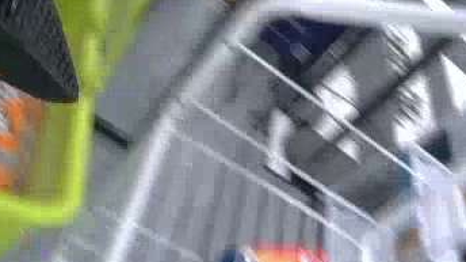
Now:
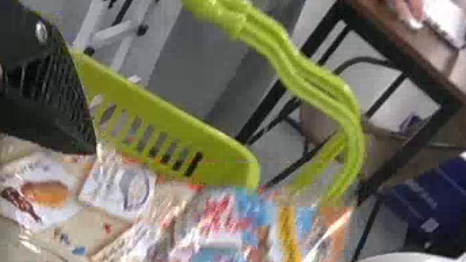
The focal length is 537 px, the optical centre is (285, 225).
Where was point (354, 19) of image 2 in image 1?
out of view
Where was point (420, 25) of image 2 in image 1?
out of view
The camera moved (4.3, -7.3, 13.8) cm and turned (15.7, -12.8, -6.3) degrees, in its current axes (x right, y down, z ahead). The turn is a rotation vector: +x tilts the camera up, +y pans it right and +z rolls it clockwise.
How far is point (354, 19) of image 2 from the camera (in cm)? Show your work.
Same point in image 1: out of view, so can't triangulate
Depth ≈ 105.6 cm
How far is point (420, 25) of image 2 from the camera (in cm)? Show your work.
Same point in image 1: out of view, so can't triangulate
Depth ≈ 114.1 cm
